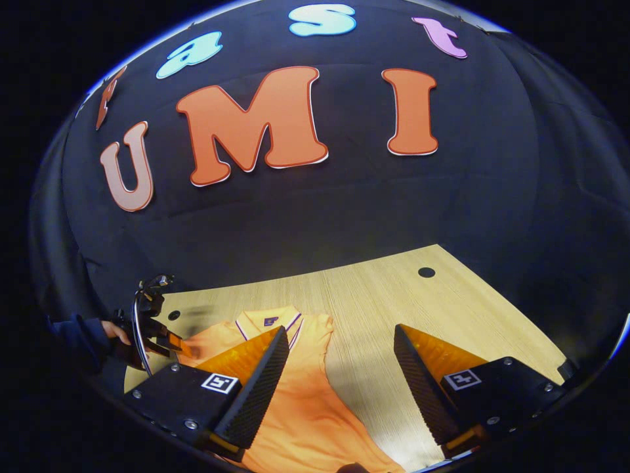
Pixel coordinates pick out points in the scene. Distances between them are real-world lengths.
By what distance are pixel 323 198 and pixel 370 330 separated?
0.379 m

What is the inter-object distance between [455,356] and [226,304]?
0.600 meters

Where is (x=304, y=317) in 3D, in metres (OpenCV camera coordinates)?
(-0.027, 0.212, 0.458)

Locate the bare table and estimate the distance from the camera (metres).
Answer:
(413,309), 0.422 metres

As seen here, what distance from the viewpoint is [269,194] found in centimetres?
52.9

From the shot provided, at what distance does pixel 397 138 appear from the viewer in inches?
18.25

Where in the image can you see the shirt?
(308, 407)

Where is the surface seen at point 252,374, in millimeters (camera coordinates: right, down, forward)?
(-33, 77, 82)

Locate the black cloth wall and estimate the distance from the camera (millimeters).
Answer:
(340,210), 561 millimeters

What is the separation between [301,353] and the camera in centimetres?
35.6

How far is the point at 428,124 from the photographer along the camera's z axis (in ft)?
1.438

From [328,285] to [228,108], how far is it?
1.978 ft

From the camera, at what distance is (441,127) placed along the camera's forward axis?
1.454ft

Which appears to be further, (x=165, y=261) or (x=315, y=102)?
(x=165, y=261)

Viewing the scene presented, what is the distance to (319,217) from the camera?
0.566 meters

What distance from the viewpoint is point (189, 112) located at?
0.393 meters

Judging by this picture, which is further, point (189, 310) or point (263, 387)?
point (189, 310)

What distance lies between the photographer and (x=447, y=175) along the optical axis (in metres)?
0.517

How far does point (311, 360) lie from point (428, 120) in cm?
70.5

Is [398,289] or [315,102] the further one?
[398,289]
